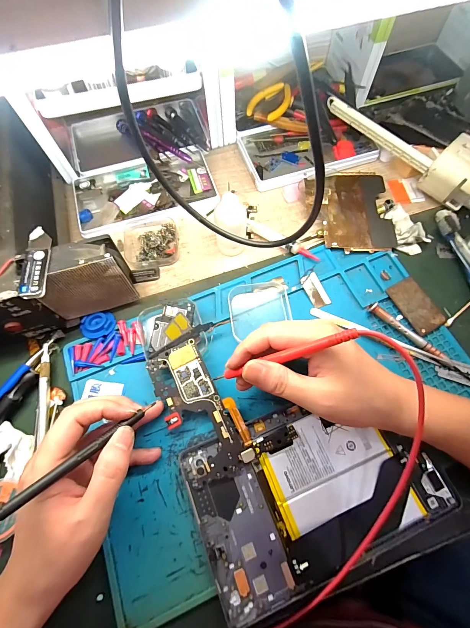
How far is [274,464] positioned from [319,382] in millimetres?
100

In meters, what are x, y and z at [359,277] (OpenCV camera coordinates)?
(0.142, -0.042, 0.329)

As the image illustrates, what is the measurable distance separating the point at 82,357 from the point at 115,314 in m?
0.055

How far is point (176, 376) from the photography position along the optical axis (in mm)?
275

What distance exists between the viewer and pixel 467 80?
38.6 cm

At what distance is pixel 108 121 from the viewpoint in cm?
42.3

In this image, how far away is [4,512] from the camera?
0.563ft

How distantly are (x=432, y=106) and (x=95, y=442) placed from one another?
0.603 m

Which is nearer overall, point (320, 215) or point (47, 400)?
point (47, 400)

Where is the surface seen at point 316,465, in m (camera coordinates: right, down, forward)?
(0.072, 0.133, 0.255)

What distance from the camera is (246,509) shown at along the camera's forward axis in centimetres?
24.8

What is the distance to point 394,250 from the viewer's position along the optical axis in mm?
340

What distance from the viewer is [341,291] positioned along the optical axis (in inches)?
12.73

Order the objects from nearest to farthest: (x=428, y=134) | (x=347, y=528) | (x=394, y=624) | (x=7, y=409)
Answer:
1. (x=347, y=528)
2. (x=7, y=409)
3. (x=394, y=624)
4. (x=428, y=134)

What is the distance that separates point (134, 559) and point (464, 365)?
34.8 centimetres

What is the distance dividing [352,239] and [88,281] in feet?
0.947

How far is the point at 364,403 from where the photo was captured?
0.202 meters

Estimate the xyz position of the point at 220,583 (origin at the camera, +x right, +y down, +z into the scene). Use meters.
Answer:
(-0.011, 0.209, 0.228)

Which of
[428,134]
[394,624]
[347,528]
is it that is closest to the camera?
[347,528]

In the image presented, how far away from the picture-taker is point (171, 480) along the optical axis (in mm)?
261

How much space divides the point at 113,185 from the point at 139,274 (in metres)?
0.155

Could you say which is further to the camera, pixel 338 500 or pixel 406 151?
pixel 406 151
